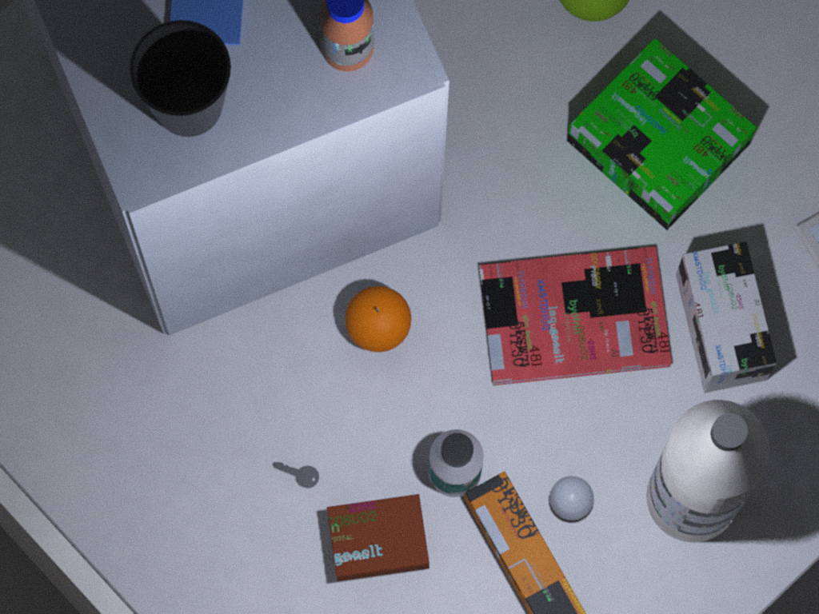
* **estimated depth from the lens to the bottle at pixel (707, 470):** 2.4 m
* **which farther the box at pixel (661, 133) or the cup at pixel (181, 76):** the box
